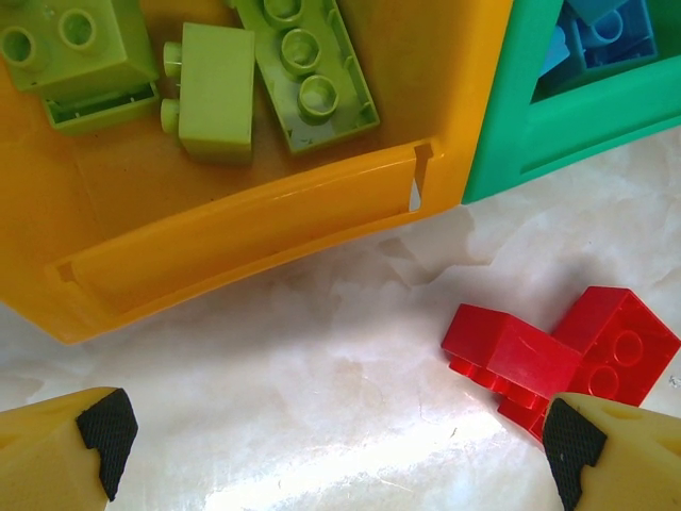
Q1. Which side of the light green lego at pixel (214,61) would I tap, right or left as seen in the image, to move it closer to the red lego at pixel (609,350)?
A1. left

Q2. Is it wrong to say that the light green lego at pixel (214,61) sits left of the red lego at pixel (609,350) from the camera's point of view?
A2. no

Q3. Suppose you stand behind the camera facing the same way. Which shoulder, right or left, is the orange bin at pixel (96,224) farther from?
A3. right

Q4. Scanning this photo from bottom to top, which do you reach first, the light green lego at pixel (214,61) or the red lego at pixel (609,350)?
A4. the red lego

